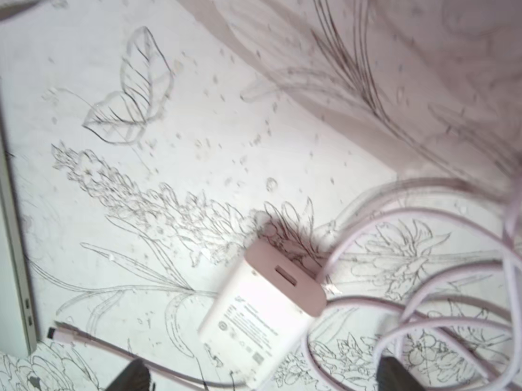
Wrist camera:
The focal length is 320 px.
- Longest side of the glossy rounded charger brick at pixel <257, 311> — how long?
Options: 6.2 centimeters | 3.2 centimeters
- 6.2 centimeters
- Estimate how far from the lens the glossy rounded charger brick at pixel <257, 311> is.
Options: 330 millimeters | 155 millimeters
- 155 millimeters
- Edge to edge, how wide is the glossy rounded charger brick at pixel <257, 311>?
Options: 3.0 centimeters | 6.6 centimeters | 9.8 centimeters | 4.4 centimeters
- 4.4 centimeters
